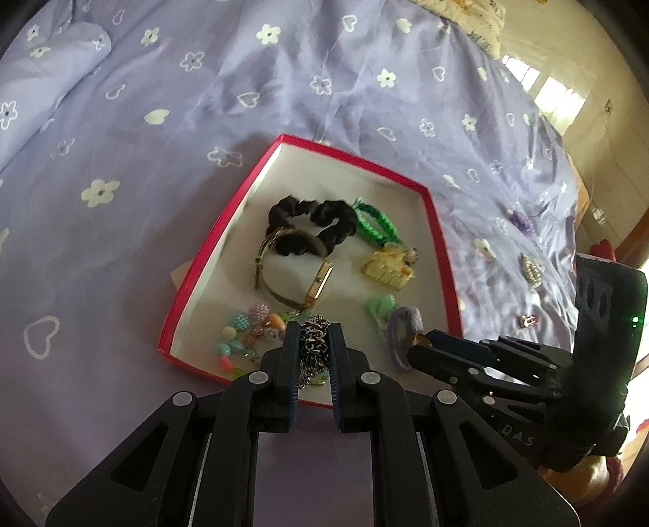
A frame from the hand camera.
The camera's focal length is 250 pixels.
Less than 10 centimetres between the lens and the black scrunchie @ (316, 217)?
no
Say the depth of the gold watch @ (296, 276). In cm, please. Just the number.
20.1
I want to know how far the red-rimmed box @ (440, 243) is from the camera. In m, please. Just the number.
0.249
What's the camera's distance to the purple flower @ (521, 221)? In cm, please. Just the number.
41.6
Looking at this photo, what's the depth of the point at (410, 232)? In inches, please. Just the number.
11.0
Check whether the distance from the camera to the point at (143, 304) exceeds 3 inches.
yes
